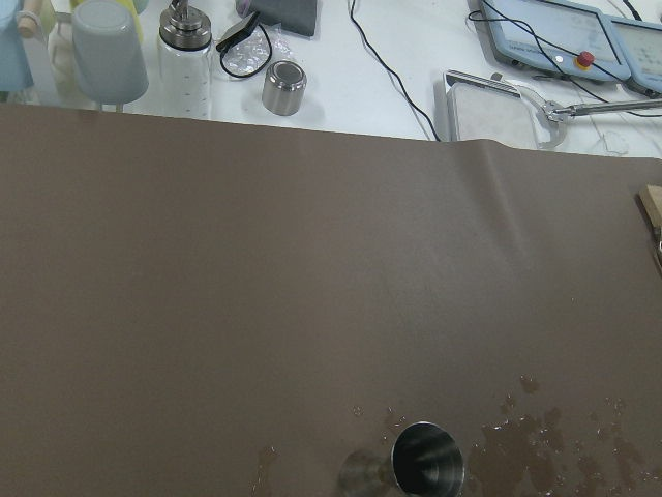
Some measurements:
Calculate the distance from pixel (554, 44) to pixel (528, 36). I need it in cm. A rough figure will do. Number only.
6
I want to know how far pixel (554, 44) is from the camera. I need it in cm. A rough figure will do. Number only.
92
closer to camera: pixel (528, 36) or pixel (450, 145)?
pixel (450, 145)
Note to self: check how much farther pixel (155, 94) is from the camera than pixel (341, 370). I need it in cm. A rough figure will do. Number only.
13
Say whether pixel (364, 292) is located less than 65 centimetres from the camera that shot this. Yes or no?
Yes
Find the distance between pixel (137, 454) and the camera. I need it in cm. A rough figure will do. Number only.
35
What is the true 3D distance from pixel (341, 370) to pixel (137, 454) (cm)? A rough figure will do. Number only.
17
